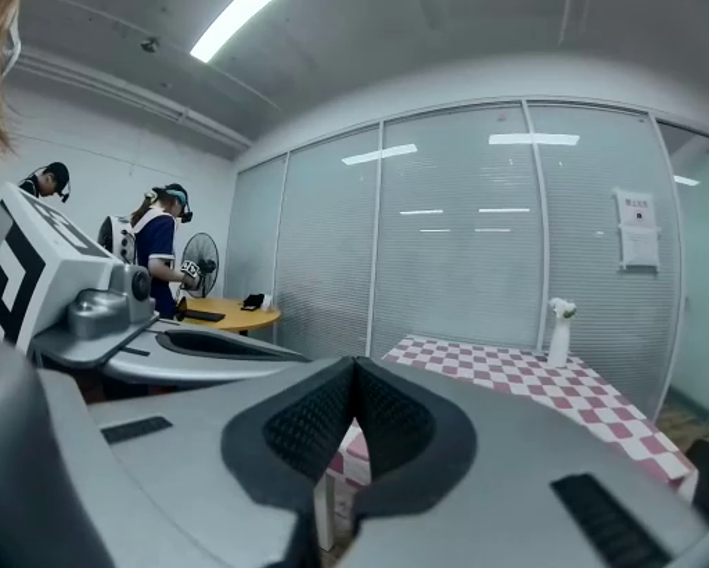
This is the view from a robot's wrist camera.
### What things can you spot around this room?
Two people, a fan, tables, a white vase, glass partitions, ceiling lights

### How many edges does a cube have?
12

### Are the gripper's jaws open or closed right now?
Closed, with the tips touching

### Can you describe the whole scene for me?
A gray and black gripper fills the foreground of a room with white walls and frosted or blind-covered glass partitions. On the right, a white vase with white flowers stands on a table with a pink and white checkered cloth. On the left, two people stand near the wall, one of them wearing a headset beside a round yellowish table and a black fan.

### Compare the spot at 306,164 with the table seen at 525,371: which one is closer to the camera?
table seen at 525,371

